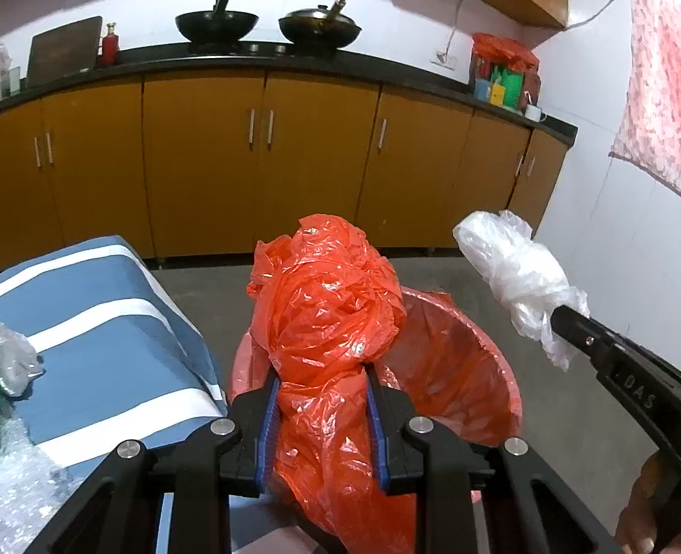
[INFO] nearer to lens (the spot at pixel (465, 69) / the spot at pixel (59, 353)): the spot at pixel (59, 353)
[INFO] the spot at pixel (90, 428) camera range: 6.5 inches
[INFO] the spot at pixel (178, 121) distance from lens: 31.0 inches
